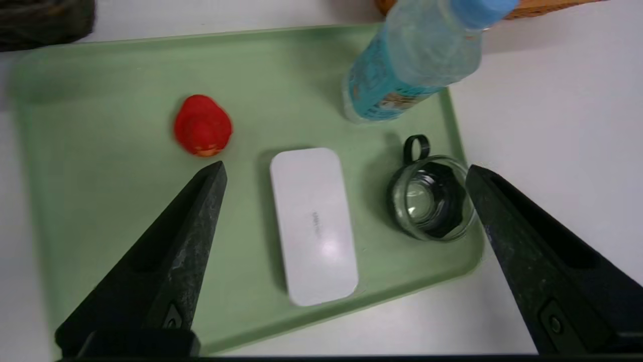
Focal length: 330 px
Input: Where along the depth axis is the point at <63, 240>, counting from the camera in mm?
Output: 249
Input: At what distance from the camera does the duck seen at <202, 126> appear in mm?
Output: 244
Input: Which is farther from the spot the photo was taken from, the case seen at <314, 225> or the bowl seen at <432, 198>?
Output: bowl
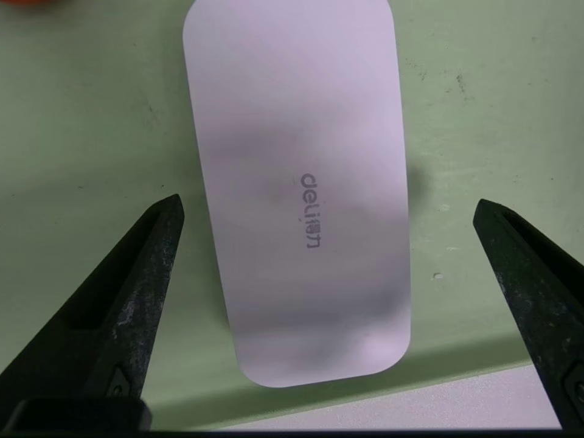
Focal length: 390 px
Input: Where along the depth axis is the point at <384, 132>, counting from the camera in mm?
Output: 115
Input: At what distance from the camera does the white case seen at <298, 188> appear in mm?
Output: 115
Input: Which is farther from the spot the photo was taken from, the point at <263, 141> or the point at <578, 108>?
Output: point at <578, 108>
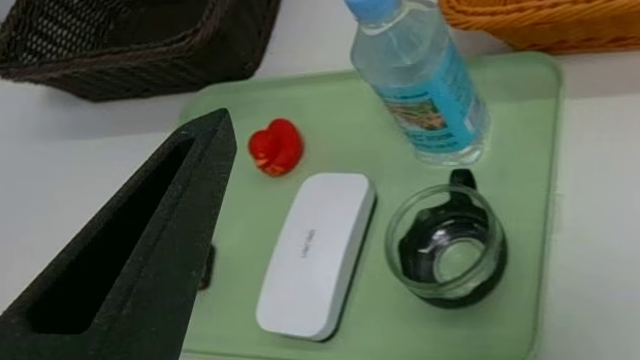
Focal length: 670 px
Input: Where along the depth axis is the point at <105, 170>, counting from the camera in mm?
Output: 710
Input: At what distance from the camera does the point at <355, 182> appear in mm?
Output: 510
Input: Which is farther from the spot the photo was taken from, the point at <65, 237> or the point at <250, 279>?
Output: point at <65, 237>
